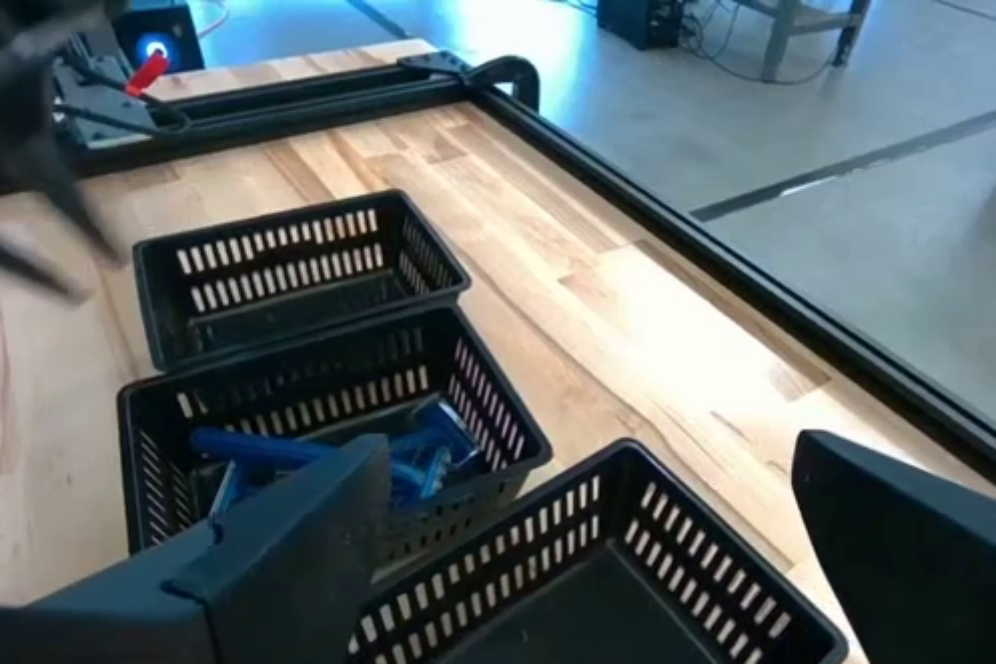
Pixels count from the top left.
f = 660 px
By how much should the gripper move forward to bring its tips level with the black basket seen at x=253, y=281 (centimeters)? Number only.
29
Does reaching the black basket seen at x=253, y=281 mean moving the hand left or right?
left
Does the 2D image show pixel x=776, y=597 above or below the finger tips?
below
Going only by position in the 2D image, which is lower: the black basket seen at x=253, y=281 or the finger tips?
the finger tips
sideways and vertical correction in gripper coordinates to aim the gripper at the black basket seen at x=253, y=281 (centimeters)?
19 to the left; 4 down
